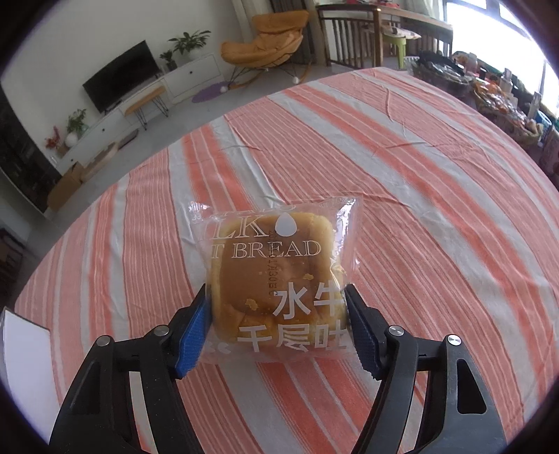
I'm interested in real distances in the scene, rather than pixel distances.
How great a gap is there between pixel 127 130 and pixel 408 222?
8.876 ft

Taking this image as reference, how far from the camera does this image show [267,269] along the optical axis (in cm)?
10.3

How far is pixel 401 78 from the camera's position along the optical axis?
0.308 metres

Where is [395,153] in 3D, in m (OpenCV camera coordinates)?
(0.130, -0.084, 0.198)

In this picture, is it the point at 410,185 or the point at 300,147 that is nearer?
the point at 410,185

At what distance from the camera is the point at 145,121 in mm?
1853

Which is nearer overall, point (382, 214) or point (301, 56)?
point (382, 214)

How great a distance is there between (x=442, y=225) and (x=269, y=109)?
0.941ft

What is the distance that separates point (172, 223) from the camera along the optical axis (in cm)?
21.2

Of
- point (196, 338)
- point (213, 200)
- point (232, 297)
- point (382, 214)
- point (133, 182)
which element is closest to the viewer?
point (196, 338)

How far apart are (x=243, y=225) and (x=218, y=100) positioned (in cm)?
196.8

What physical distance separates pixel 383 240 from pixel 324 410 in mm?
131

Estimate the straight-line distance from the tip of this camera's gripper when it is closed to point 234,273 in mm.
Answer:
35

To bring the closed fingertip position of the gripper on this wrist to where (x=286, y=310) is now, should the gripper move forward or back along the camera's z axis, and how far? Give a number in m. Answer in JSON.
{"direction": "back", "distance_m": 0.034}

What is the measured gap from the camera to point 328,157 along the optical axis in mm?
213

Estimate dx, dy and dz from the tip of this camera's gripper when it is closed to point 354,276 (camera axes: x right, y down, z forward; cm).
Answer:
(5.5, -0.4, 1.5)

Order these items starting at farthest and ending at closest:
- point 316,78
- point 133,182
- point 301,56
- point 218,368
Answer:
point 301,56 → point 316,78 → point 133,182 → point 218,368

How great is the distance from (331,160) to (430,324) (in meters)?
0.177

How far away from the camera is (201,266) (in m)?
0.177

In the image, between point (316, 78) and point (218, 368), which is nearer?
point (218, 368)

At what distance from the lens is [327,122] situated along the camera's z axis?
0.817 ft

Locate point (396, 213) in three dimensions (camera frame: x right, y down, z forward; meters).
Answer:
(0.101, -0.015, 0.162)

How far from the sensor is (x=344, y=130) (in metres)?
0.234

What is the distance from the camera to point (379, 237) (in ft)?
0.510

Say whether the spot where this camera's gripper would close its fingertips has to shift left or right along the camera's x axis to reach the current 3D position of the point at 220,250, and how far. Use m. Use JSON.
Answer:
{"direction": "left", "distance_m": 0.032}

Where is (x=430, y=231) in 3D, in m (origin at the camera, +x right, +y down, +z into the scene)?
(0.127, 0.001, 0.146)

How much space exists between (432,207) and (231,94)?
78.56 inches
